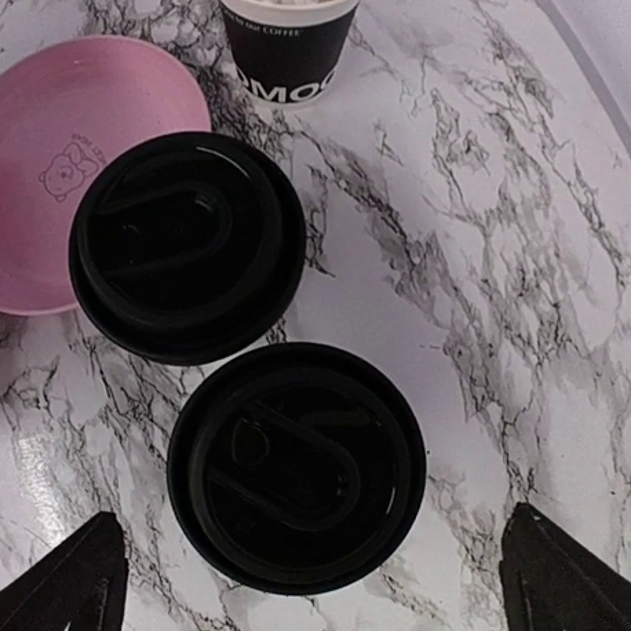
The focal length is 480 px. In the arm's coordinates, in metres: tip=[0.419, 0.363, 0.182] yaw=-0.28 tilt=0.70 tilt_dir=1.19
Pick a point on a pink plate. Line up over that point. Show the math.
Pink plate: pixel (87, 98)
Going straight down, the gripper lands at: (300, 504)
Offset right in the picture ≈ -0.143 m
Offset up in the picture ≈ 0.236 m
Picture right, in the arm's axes = (cos(yaw), sin(yaw)) = (cos(-0.28), sin(-0.28)) = (0.961, -0.276)
Picture up, in the arm's axes = (-sin(yaw), cos(yaw)) = (0.276, 0.961)
Move = offset right × picture right + offset up × picture up = -0.143 × (0.961, -0.276) + 0.236 × (0.276, 0.961) = (-0.072, 0.266) m
New position = tip + move = (0.419, 0.363) + (-0.072, 0.266) = (0.347, 0.629) m
Distance to move = √((-0.072)² + 0.266²) = 0.276 m
Lined up before the move (within 0.02 m)? 0.276 ≥ 0.02, so no
